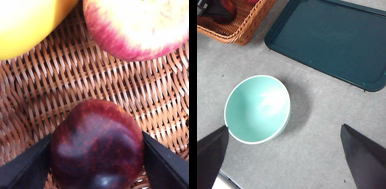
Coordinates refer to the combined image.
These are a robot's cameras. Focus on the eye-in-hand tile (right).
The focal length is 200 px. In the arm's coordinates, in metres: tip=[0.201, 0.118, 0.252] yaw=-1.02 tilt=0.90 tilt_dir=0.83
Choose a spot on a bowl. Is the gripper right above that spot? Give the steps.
Bowl: at (257, 109)
Where the gripper would land: (331, 165)
Error right in the image ≈ -0.131 m
Error up in the image ≈ 0.104 m
Image right, in the arm's axes = (cos(yaw), sin(yaw)) = (cos(-1.02), sin(-1.02)) = (0.523, -0.852)
Image up, in the arm's axes = (-sin(yaw), cos(yaw)) = (0.852, 0.523)
Move = error right × image right + error up × image up = -0.131 × (0.523, -0.852) + 0.104 × (0.852, 0.523) = (0.020, 0.166) m
Goal = tip + move = (0.201, 0.118) + (0.020, 0.166) = (0.221, 0.284) m
Length of the move = √(0.020² + 0.166²) = 0.167 m
Lined up (within 0.02 m)? 0.167 ≥ 0.02, so no
